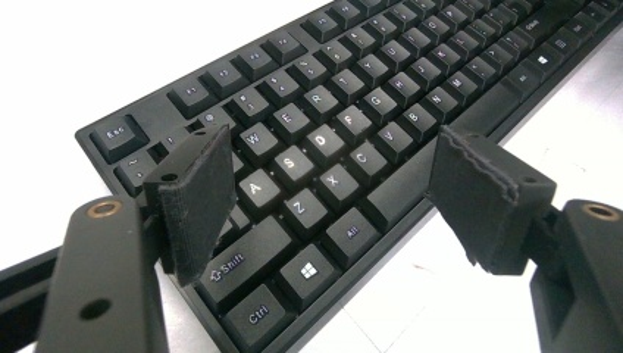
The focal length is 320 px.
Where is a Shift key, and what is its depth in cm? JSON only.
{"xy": [237, 269], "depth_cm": 11.9}
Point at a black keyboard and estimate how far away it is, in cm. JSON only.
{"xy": [334, 96], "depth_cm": 16.4}
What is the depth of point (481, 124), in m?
0.164
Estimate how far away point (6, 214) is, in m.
0.137
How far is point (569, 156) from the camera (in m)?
0.183
